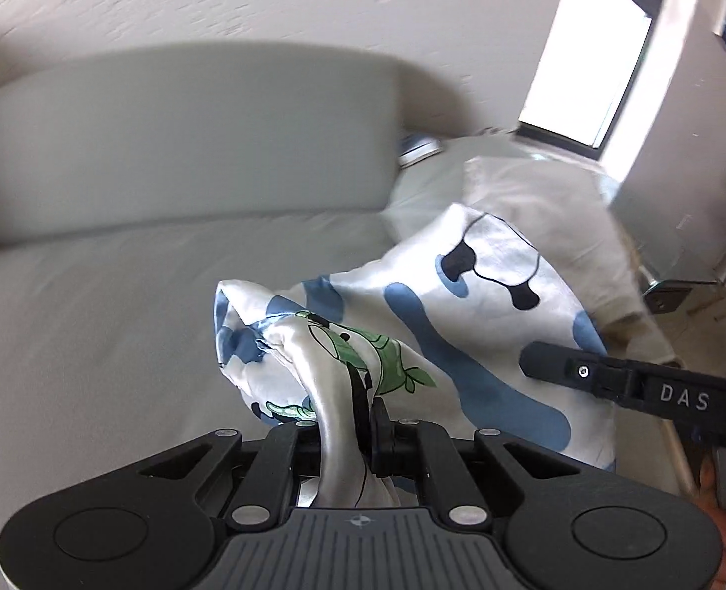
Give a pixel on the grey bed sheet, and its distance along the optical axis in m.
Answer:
[108,317], 0.344 m

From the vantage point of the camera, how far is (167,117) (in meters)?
0.398

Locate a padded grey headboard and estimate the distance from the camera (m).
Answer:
[183, 132], 0.414 m

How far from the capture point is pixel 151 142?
15.85 inches

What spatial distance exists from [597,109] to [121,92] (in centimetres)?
109.8

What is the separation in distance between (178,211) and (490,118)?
60.0 cm

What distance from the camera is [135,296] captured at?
37.5 cm

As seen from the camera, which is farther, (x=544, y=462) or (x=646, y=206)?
(x=646, y=206)

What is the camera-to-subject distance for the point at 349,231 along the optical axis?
1.765ft

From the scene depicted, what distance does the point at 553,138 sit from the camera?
839mm

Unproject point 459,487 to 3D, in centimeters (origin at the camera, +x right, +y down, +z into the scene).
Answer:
(1.9, 3.8, 6.4)

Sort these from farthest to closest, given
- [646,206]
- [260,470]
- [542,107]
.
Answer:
[646,206], [542,107], [260,470]

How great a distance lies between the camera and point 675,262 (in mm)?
945

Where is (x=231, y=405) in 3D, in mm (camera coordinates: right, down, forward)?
(-119, 99, 310)

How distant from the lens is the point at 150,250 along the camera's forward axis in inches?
17.09

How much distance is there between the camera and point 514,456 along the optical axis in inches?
3.16

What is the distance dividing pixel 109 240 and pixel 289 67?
349 millimetres

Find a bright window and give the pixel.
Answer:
(592,52)

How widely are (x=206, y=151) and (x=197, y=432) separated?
35.3 centimetres

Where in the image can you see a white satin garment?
(457, 317)

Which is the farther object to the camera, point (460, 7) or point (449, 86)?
point (449, 86)
